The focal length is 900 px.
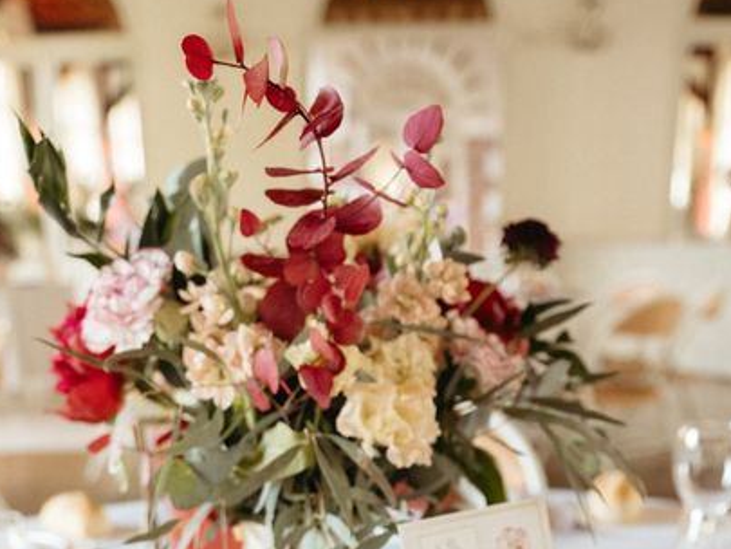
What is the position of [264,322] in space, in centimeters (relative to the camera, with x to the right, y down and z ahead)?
(-9, 4, 79)

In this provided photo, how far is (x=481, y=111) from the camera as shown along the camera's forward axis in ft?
21.6

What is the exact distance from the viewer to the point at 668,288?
6.10 meters

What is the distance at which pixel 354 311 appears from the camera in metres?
0.76

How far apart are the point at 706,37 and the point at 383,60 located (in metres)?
2.22

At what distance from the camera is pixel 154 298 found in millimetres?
791

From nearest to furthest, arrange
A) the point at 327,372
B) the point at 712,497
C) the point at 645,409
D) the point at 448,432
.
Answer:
the point at 327,372, the point at 448,432, the point at 712,497, the point at 645,409

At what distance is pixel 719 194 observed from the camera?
21.3ft

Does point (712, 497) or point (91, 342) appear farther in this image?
point (712, 497)

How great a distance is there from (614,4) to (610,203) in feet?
4.47

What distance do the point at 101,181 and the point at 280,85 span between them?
6.78 meters

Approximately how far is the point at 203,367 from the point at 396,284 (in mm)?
189

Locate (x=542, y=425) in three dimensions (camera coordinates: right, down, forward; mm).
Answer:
(173, 148, 880)

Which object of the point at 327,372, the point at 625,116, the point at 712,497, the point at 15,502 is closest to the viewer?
the point at 327,372

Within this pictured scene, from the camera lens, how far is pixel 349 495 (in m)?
0.78

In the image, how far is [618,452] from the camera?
34.8 inches

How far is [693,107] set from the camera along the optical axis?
6.47 meters

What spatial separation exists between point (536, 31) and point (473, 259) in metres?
5.86

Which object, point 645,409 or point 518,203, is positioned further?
point 518,203

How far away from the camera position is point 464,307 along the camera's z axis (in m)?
0.91

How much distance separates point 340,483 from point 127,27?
6.40 metres

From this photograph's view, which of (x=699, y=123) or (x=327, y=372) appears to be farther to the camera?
(x=699, y=123)

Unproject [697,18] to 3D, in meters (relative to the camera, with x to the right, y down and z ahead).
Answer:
(2.28, -1.75, 6.37)
